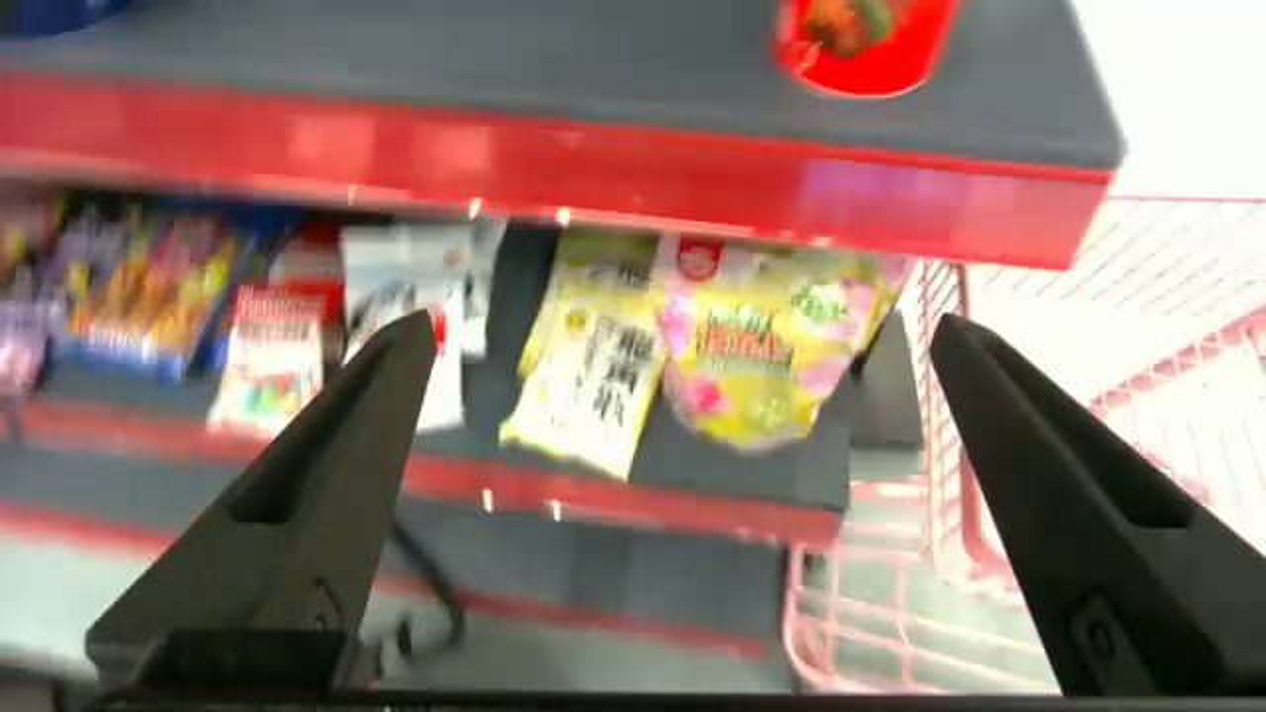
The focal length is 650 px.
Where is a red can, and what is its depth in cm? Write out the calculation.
Pixel: (859, 46)
Endpoints: (776, 48), (940, 48)
Apparent size = 940 - 776 = 164 px
Actual size ≈ 6.0 cm
Distance from the camera = focal length × actual size / apparent size = 650 × 6.0 / 164 = 23.8 cm
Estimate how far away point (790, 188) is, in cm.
25.1
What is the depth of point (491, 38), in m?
0.276
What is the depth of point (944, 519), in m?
0.462
